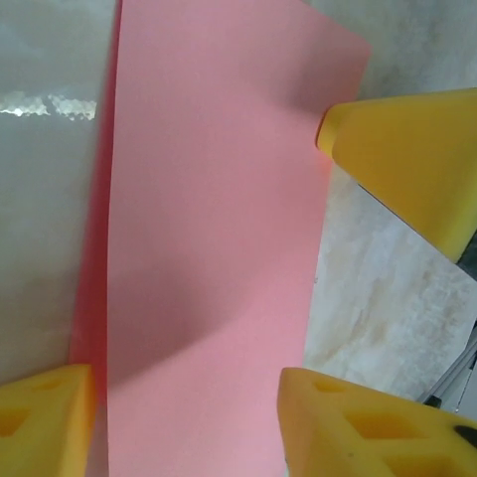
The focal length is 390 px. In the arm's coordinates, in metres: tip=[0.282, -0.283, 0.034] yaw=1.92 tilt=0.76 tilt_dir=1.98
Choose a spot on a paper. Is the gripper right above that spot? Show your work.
Paper: pixel (227, 86)
Going straight down, the gripper lands at: (142, 349)
Gap right in the image ≈ 0.029 m
Gap up in the image ≈ 0.065 m
Image right, in the arm's axes = (cos(yaw), sin(yaw)) = (cos(1.92), sin(1.92)) = (-0.342, 0.940)
Image up, in the arm's axes = (-sin(yaw), cos(yaw)) = (-0.940, -0.342)
Move = gap right * image right + gap up * image up = 0.029 * (-0.342, 0.940) + 0.065 * (-0.940, -0.342) = (-0.071, 0.005) m
New position = tip + move = (0.282, -0.283) + (-0.071, 0.005) = (0.211, -0.278) m
Distance to move = sqrt((-0.071)^2 + 0.005^2) = 0.071 m
Lined up (within 0.02 m)? 0.071 >= 0.02, so no
